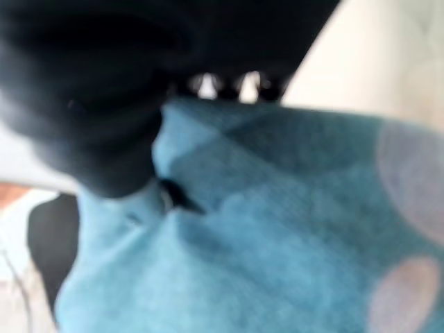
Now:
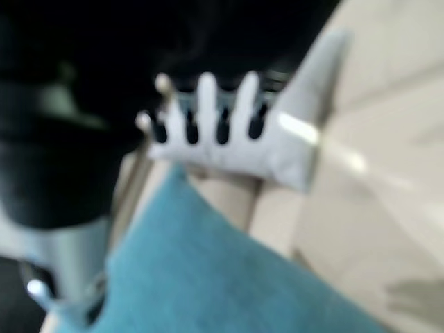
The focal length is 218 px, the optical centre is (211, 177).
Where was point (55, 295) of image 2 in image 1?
on the gripper
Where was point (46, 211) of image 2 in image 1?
on the gripper
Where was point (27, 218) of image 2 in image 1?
on the gripper
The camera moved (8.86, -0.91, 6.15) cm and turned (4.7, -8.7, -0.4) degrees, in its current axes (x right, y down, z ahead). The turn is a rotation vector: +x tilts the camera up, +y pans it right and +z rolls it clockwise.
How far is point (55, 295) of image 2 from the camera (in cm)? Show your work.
Same point in image 1: it moves with the camera, so can't triangulate
Depth by eye ≈ 7.5 cm
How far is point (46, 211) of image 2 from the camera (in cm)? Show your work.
Same point in image 1: it moves with the camera, so can't triangulate
Depth by eye ≈ 6.0 cm
